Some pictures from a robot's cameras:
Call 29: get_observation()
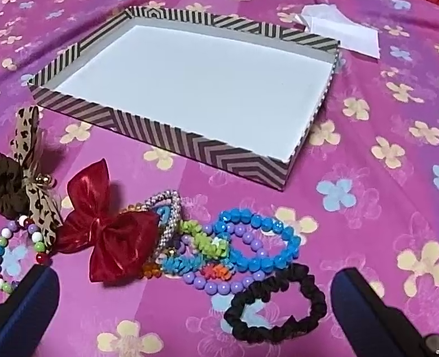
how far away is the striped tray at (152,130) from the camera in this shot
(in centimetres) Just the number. 31.5
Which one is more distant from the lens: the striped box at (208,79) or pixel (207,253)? striped box at (208,79)
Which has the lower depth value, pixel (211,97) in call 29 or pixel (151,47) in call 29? pixel (211,97) in call 29
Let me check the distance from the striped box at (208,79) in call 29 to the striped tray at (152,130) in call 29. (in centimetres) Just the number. 12.5
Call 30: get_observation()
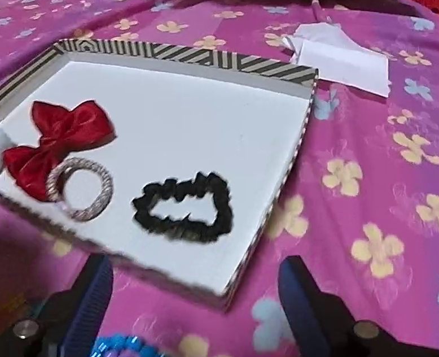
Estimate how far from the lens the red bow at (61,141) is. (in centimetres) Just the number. 28.4
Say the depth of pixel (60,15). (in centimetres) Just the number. 57.1
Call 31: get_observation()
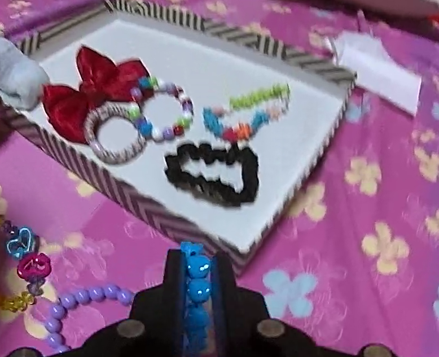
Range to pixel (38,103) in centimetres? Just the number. 30.1
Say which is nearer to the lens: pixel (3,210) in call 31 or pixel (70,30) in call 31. pixel (3,210) in call 31
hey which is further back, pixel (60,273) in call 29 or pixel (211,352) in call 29 pixel (60,273) in call 29
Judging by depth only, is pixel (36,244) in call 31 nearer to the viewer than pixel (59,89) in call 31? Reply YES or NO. YES
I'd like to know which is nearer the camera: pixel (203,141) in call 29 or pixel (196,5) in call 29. pixel (203,141) in call 29
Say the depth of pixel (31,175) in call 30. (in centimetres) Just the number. 26.1
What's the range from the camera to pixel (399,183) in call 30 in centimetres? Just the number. 25.7
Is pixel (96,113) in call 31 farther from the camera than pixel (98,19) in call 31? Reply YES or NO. NO
